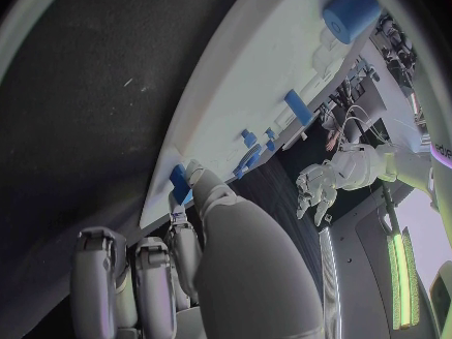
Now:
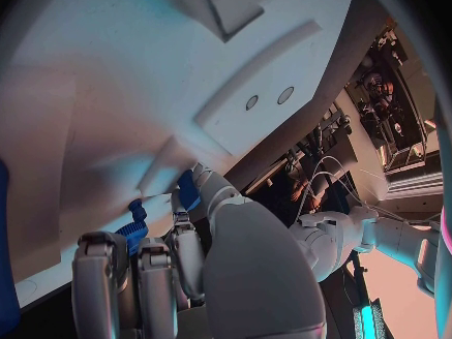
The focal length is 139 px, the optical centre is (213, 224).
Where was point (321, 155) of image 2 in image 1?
[350, 104]
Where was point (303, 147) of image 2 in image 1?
[334, 97]
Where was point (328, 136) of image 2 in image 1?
[356, 85]
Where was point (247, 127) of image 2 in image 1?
[312, 93]
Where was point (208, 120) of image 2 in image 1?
[305, 93]
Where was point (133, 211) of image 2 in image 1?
[269, 132]
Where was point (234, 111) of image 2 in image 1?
[312, 89]
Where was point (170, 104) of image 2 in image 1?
[298, 87]
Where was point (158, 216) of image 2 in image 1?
[262, 144]
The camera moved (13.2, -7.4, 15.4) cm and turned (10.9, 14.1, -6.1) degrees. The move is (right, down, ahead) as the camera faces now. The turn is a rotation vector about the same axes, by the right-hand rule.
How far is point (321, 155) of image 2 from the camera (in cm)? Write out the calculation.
Same point in image 1: (350, 104)
Lens distortion: too large to triangulate
Depth ~ 57.3 cm
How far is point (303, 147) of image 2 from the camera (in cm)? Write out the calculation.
Same point in image 1: (334, 97)
Lens distortion: too large to triangulate
Depth ~ 59.4 cm
